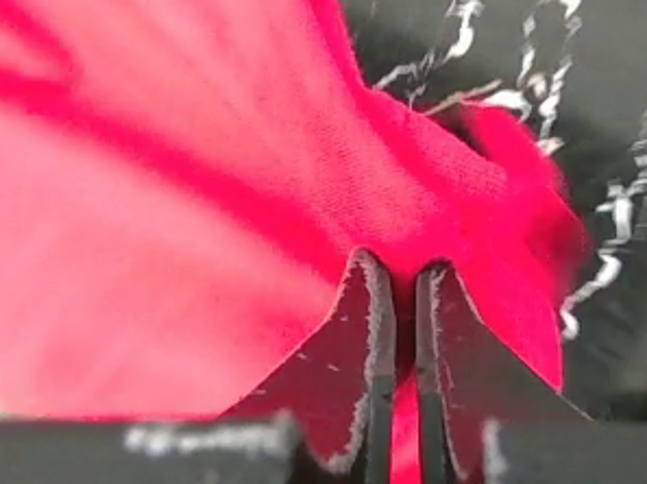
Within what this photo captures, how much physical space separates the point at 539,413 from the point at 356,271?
0.059 metres

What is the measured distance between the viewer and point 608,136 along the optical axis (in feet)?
0.906

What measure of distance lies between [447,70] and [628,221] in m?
0.079

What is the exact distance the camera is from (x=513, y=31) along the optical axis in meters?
0.273

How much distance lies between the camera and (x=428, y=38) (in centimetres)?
27.5

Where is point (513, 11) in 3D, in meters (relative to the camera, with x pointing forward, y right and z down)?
(0.273, 0.063, -0.076)

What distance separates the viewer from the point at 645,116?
0.902 feet

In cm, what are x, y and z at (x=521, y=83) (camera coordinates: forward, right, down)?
(27.5, 6.6, -5.2)

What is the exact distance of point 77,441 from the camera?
3.6 cm

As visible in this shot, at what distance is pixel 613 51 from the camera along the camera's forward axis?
273 millimetres

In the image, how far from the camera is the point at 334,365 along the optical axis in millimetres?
96

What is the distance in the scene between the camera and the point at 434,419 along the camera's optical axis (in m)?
0.080

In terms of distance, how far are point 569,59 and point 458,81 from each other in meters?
0.038

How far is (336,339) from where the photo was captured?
0.104 metres

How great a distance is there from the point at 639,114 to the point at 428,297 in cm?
18.6

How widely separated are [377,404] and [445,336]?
2.0cm

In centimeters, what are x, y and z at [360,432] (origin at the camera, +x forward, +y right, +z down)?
(7.6, 0.3, 1.6)
